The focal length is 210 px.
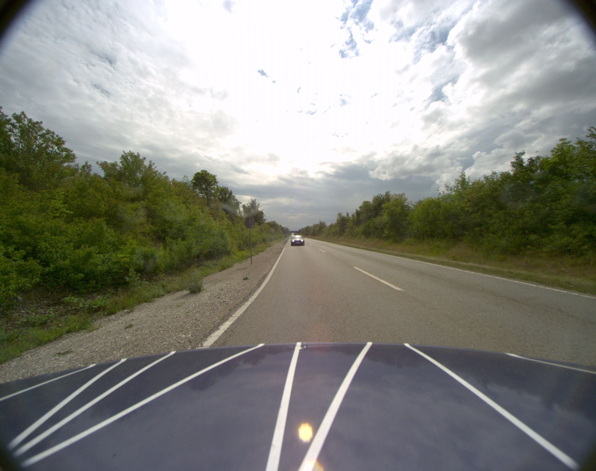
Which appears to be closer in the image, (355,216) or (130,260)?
(130,260)

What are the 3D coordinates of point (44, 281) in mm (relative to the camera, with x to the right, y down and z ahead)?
(-6234, 1068, 5131)

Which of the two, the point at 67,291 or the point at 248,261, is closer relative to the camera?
the point at 67,291

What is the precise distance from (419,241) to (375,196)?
1668cm

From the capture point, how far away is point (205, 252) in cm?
1132

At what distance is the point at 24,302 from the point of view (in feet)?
14.7

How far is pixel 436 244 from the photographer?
50.3ft

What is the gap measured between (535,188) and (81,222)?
2021 cm

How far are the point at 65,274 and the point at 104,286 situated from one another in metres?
0.86

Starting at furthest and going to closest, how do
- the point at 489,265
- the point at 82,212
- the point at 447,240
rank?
the point at 447,240 > the point at 489,265 > the point at 82,212

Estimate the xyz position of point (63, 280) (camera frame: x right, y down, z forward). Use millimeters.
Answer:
(-5678, 1028, 5033)

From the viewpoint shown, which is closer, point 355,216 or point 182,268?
point 182,268

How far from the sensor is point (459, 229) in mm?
14934

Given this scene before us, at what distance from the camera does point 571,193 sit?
8952 millimetres

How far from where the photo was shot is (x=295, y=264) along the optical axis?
37.3 feet

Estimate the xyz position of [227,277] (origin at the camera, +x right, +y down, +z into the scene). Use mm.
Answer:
(-3146, 1728, 9215)

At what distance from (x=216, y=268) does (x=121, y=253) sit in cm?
449

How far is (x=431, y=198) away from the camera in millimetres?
22525

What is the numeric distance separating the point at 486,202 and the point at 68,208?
21.0 metres

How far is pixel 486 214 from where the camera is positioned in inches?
495

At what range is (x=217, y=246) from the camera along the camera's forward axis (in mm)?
13033

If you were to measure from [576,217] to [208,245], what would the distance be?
60.3ft

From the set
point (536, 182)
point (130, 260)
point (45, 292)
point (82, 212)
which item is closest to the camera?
point (45, 292)
